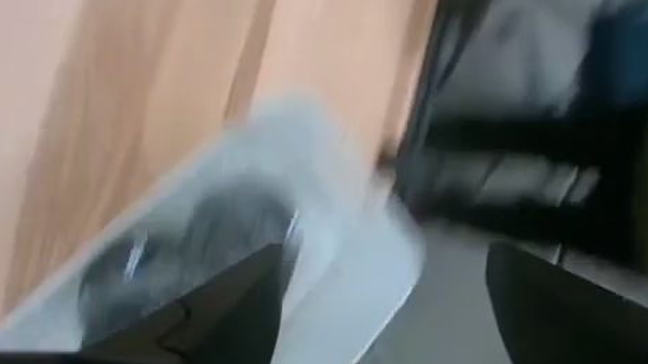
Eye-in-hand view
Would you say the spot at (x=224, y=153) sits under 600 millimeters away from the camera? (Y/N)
Y
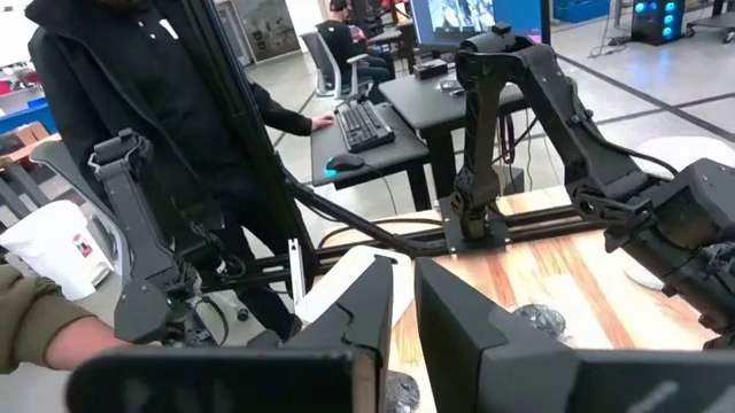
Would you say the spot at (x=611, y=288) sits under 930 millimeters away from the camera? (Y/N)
Y
